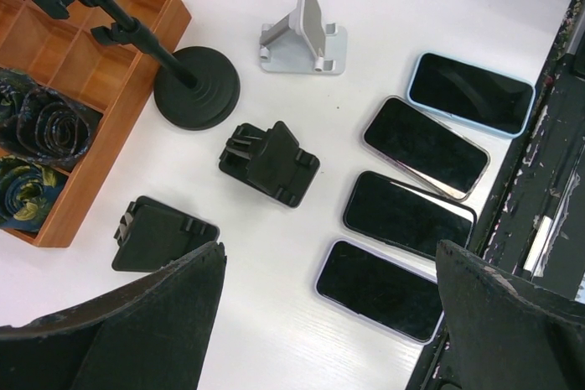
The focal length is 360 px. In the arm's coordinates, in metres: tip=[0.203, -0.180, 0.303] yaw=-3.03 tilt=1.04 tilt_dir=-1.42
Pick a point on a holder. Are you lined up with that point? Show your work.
Holder: pixel (161, 234)
Where the gripper would land if lowered straight down: (350, 256)
Error right in the image ≈ -0.201 m
Error up in the image ≈ 0.024 m
Image right, in the arm's axes = (cos(yaw), sin(yaw)) = (cos(-3.03), sin(-3.03)) = (-0.994, -0.111)
Image up, in the arm's axes = (-sin(yaw), cos(yaw)) = (0.111, -0.994)
Move = error right * image right + error up * image up = -0.201 * (-0.994, -0.111) + 0.024 * (0.111, -0.994) = (0.202, -0.002) m
New position = tip + move = (0.203, -0.180) + (0.202, -0.002) = (0.405, -0.182) m
Distance to move = sqrt(0.202^2 + (-0.002)^2) = 0.202 m
Lined up (within 0.02 m)? 0.202 >= 0.02, so no
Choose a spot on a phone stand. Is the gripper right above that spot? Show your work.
Phone stand: pixel (264, 159)
Where the gripper would land if lowered straight down: (350, 256)
Error right in the image ≈ -0.082 m
Error up in the image ≈ 0.096 m
Image right, in the arm's axes = (cos(yaw), sin(yaw)) = (cos(-3.03), sin(-3.03)) = (-0.994, -0.111)
Image up, in the arm's axes = (-sin(yaw), cos(yaw)) = (0.111, -0.994)
Move = error right * image right + error up * image up = -0.082 * (-0.994, -0.111) + 0.096 * (0.111, -0.994) = (0.092, -0.086) m
New position = tip + move = (0.203, -0.180) + (0.092, -0.086) = (0.295, -0.266) m
Distance to move = sqrt(0.092^2 + (-0.086)^2) = 0.126 m
Lined up (within 0.02 m)? 0.126 >= 0.02, so no
